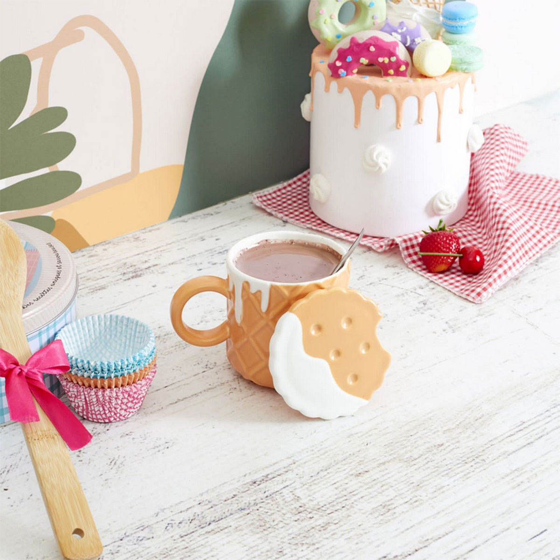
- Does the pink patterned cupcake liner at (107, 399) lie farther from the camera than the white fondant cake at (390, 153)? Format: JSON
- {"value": false}
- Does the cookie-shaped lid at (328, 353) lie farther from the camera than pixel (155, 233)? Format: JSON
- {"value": false}
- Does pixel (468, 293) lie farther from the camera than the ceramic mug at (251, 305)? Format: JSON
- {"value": true}
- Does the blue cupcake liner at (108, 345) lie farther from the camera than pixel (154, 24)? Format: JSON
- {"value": false}
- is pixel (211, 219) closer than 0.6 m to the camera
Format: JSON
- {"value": false}
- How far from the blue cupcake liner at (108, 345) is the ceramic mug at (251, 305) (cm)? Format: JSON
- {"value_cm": 11.7}
